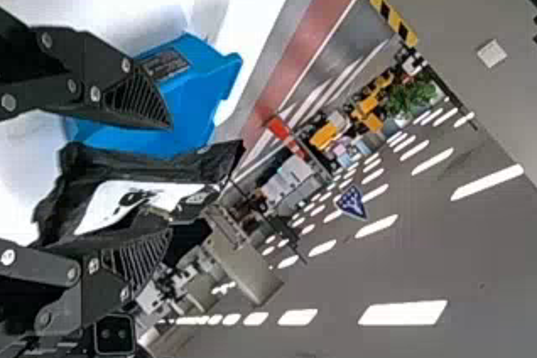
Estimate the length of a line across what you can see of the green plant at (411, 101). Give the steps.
Real size ≈ 85.9 cm
Endpoints: (408, 84), (415, 114)
Size in the image = √((415 - 408)² + (114 - 84)²) = 31 px
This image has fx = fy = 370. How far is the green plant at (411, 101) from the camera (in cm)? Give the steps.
Depth = focal length × real size / size in the image = 370 × 85.9 / 31 = 1025.3 cm
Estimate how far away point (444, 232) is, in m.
4.416
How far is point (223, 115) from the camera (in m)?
0.858
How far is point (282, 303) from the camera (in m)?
5.858
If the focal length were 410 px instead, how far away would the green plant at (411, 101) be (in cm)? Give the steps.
Depth = focal length × real size / size in the image = 410 × 85.9 / 31 = 1136.1 cm
